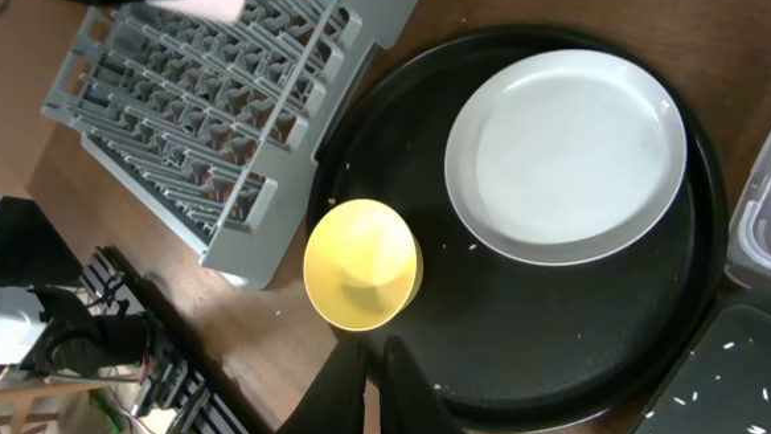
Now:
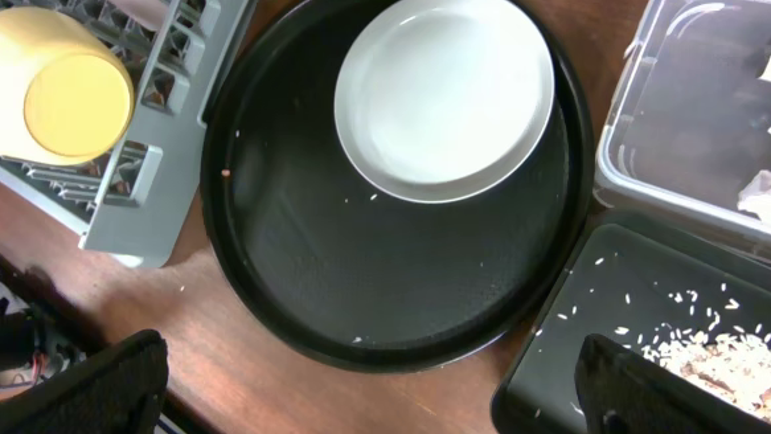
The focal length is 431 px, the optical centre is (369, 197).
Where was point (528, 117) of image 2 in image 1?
[651, 186]
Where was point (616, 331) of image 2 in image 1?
[750, 430]
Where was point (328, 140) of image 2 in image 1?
[436, 185]
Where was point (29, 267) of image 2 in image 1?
[148, 275]
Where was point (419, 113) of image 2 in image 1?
[528, 167]
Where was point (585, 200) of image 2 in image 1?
[714, 276]
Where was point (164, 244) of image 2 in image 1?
[267, 268]
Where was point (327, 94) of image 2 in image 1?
[438, 143]
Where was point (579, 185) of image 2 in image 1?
[709, 259]
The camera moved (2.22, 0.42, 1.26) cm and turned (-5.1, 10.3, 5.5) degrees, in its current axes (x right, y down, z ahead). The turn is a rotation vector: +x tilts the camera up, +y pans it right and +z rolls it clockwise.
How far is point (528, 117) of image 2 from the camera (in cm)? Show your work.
Match in image 1: (651, 186)
Lens distortion: small
Without the rotation = (651, 186) rotated by (5.1, -10.3, -5.5) degrees = (549, 129)
Disparity in x = 549 − 528 = 21 px
Pixels from centre = 549 − 369 = 180 px
Depth = (focal length × move right − pixels from centre × move ahead) / disparity = (431 × 2.22 − 180 × 1.26) / 21 = (956.82 − 226.8) / 21 = 730.02 / 21 = 34.8 cm
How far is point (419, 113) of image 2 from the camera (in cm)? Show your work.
Match in image 1: (528, 167)
Lens distortion: small
Without the rotation = (528, 167) rotated by (5.1, -10.3, -5.5) degrees = (441, 119)
Disparity in x = 441 − 419 = 22 px
Pixels from centre = 441 − 369 = 72 px
Depth = (focal length × move right − pixels from centre × move ahead) / disparity = (431 × 2.22 − 72 × 1.26) / 22 = (956.82 − 90.72) / 22 = 866.1 / 22 = 39.4 cm
